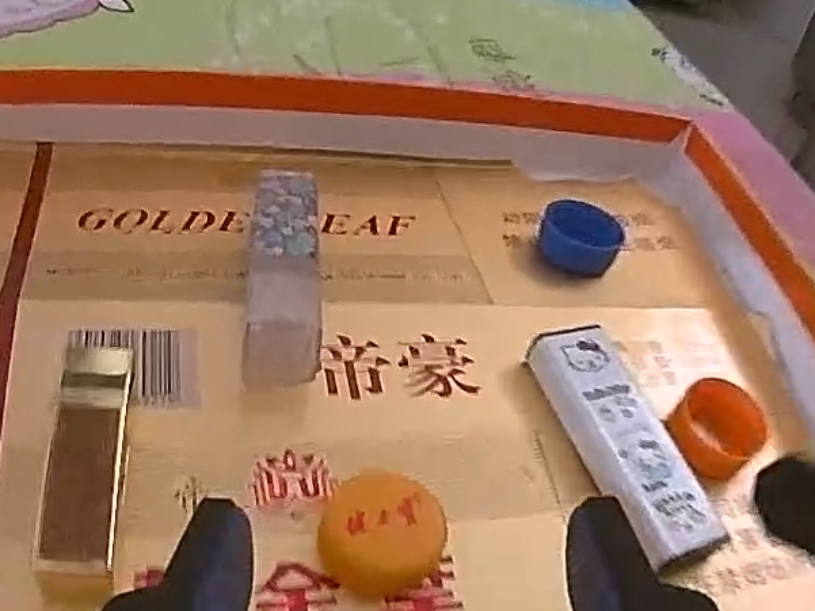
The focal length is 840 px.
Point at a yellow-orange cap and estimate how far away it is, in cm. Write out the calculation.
Location: (383, 530)
Opposite edges: (316, 535), (448, 535)
Size in pixels = 448 - 316 = 132 px
True size ≈ 3.1 cm
Depth = focal length · true size / size in pixels = 840 · 3.1 / 132 = 19.7 cm
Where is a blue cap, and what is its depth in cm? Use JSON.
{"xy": [579, 239], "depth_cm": 29.5}
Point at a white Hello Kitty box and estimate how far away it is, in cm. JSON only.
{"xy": [629, 431], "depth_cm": 22.5}
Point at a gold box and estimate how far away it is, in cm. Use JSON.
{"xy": [84, 472], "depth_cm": 17.2}
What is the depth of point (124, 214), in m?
0.26
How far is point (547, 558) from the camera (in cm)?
20.4
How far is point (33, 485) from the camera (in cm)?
18.4
